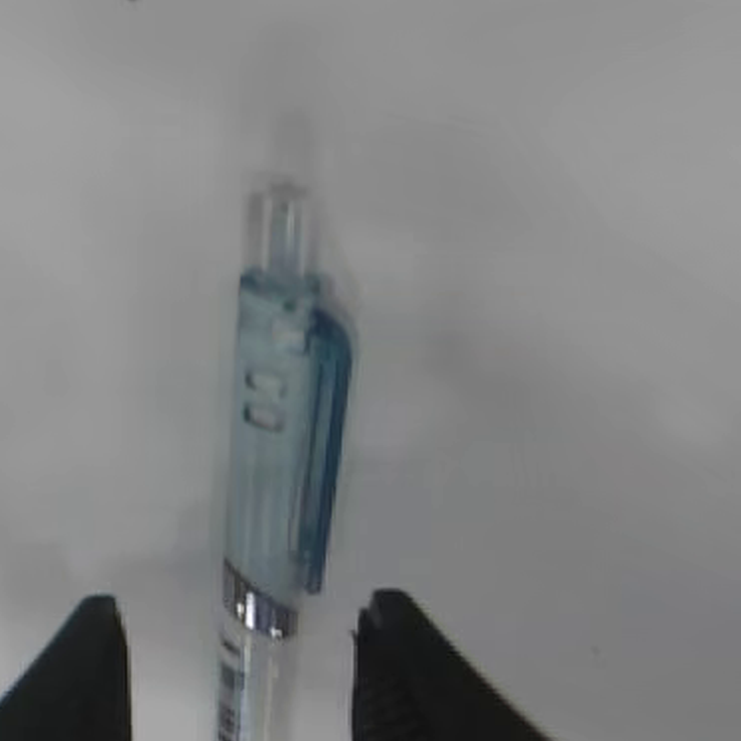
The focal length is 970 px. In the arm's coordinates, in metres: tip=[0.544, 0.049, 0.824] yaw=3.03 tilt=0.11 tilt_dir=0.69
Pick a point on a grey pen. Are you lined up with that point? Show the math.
Grey pen: pixel (291, 380)
Going straight down, the gripper lands at: (243, 529)
Offset right in the image ≈ 0.006 m
Offset up in the image ≈ 0.023 m
Image right, in the arm's axes = (cos(yaw), sin(yaw)) = (cos(3.03), sin(3.03)) = (-0.994, 0.111)
Image up, in the arm's axes = (-sin(yaw), cos(yaw)) = (-0.111, -0.994)
Move = offset right × image right + offset up × image up = 0.006 × (-0.994, 0.111) + 0.023 × (-0.111, -0.994) = (-0.009, -0.022) m
New position = tip + move = (0.544, 0.049) + (-0.009, -0.022) = (0.535, 0.027) m
Distance to move = √((-0.009)² + (-0.022)²) = 0.024 m
Lined up (within 0.02 m)? 0.024 ≥ 0.02, so no
